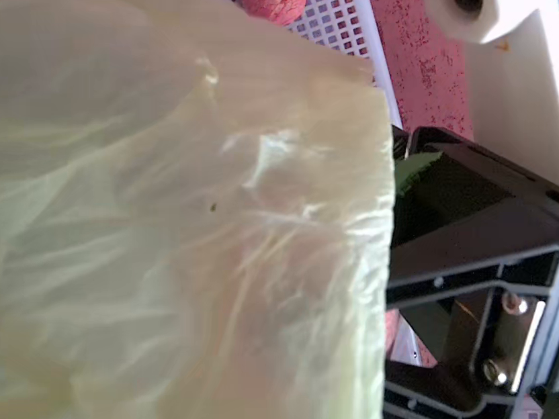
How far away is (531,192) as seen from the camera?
124 mm

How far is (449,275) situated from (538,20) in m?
0.068

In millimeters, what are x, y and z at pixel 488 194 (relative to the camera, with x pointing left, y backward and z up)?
(-65, -132, 4)

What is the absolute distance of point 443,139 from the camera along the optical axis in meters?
0.163

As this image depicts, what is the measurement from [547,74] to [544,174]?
0.035 meters

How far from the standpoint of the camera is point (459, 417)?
0.122 m

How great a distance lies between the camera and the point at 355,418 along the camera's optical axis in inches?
2.78

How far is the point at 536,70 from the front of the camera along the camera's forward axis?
0.390 ft

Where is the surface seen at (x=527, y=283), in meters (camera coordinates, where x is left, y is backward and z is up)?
(-0.062, -0.106, -0.017)

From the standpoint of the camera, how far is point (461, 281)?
109mm

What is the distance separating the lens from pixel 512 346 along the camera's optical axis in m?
0.115

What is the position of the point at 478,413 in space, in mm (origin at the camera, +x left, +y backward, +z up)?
(-55, -121, -52)

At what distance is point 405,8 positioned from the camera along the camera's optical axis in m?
0.677

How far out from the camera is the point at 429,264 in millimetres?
108
